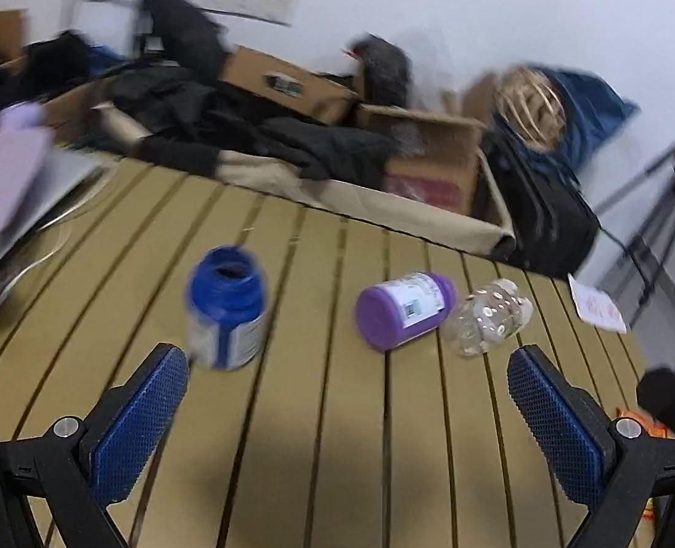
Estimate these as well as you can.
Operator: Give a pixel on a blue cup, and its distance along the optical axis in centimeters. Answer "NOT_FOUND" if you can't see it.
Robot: (227,316), 25.7 centimeters
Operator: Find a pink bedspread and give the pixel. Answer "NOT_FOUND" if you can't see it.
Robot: NOT_FOUND
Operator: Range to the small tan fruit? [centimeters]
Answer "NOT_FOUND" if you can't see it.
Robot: NOT_FOUND
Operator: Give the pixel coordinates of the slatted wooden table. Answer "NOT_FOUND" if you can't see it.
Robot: (325,492)
